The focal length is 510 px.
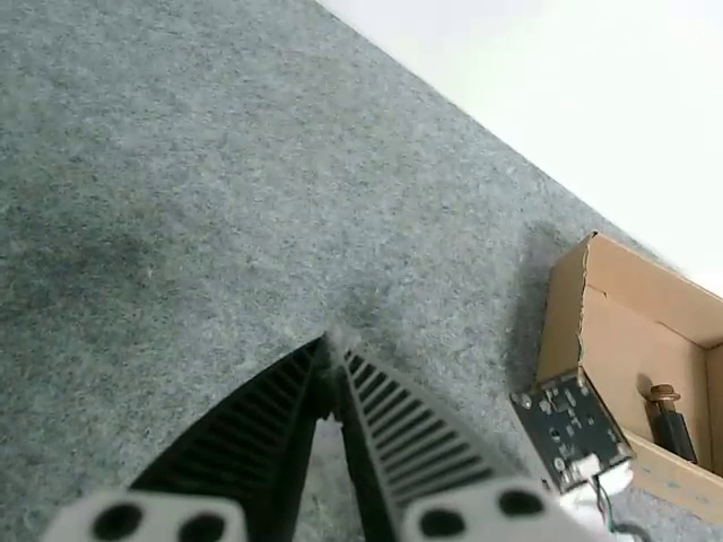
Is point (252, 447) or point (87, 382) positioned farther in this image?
point (87, 382)

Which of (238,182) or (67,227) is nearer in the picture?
(67,227)

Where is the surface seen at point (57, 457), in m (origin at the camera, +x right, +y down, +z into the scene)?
(-0.142, 0.087, 0.238)

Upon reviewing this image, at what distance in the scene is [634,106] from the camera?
0.402m

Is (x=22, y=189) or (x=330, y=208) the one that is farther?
(x=330, y=208)

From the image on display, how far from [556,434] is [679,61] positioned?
0.320 meters

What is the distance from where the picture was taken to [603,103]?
0.413 m

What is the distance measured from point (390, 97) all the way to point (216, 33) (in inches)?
6.02

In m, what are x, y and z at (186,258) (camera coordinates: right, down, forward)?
(-0.106, -0.008, 0.309)

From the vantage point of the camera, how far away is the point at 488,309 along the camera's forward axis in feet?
1.200

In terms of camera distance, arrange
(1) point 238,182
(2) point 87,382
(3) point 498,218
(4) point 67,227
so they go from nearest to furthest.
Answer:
(2) point 87,382 → (4) point 67,227 → (1) point 238,182 → (3) point 498,218

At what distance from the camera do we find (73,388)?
0.254 metres

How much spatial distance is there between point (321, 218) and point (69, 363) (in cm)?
17.6

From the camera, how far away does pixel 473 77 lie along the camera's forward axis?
1.502 ft

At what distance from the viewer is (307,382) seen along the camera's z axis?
0.367ft

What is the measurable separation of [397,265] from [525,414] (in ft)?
0.599

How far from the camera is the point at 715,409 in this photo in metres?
0.383

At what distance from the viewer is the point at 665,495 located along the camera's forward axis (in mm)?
326

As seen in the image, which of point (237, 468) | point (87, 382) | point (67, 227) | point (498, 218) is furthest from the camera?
point (498, 218)

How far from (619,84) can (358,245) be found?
24.3 cm

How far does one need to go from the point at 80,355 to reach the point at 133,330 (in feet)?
0.091

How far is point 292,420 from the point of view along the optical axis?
0.325ft

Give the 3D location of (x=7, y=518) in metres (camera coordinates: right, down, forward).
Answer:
(-0.154, 0.108, 0.220)
